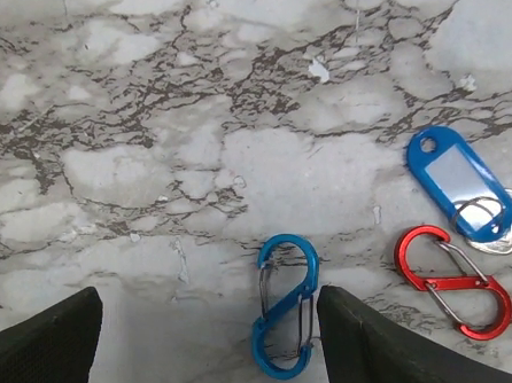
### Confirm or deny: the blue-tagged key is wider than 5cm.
nope

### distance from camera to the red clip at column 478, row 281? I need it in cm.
It's about 16.2cm away.

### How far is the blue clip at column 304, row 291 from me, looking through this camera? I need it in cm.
It's 16.6cm away.

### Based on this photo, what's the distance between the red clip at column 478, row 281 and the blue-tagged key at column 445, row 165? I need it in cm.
That's roughly 4.4cm.

